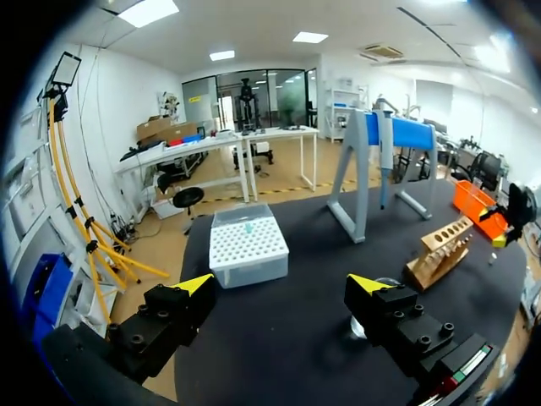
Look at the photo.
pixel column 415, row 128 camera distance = 0.312 meters
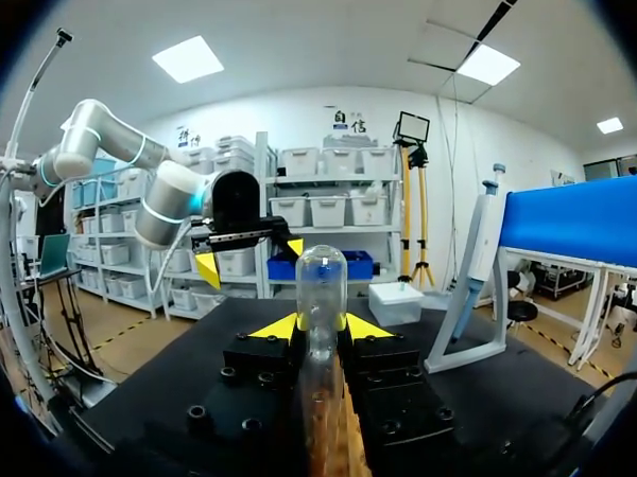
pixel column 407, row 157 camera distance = 1.600 meters
